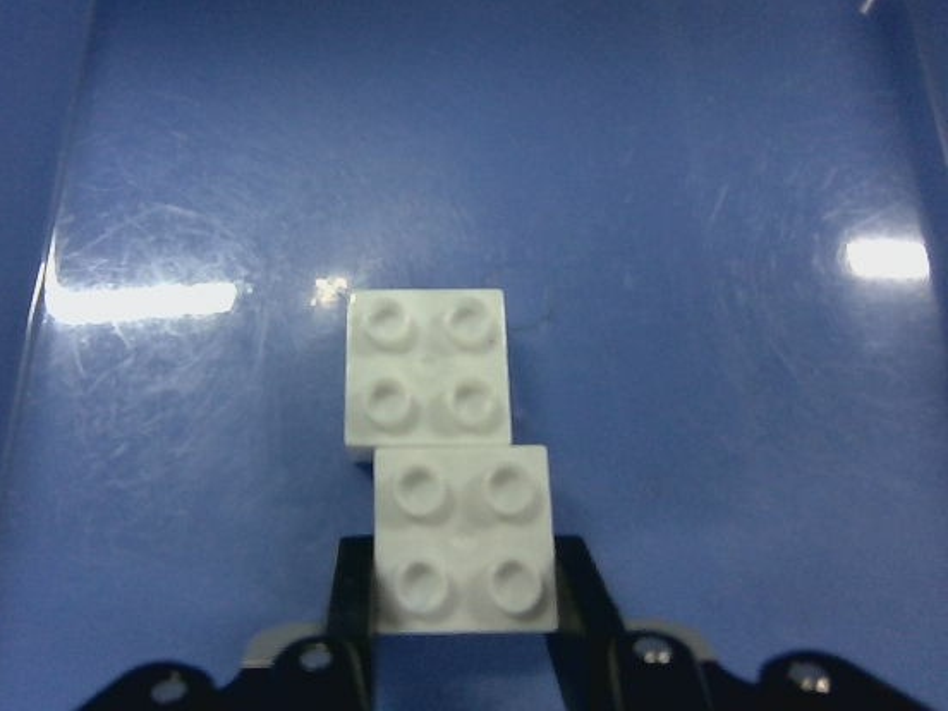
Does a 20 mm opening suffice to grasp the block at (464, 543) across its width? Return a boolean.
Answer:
false
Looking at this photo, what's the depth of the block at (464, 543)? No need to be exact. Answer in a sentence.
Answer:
The distance from the camera to the block at (464, 543) is 143 mm.
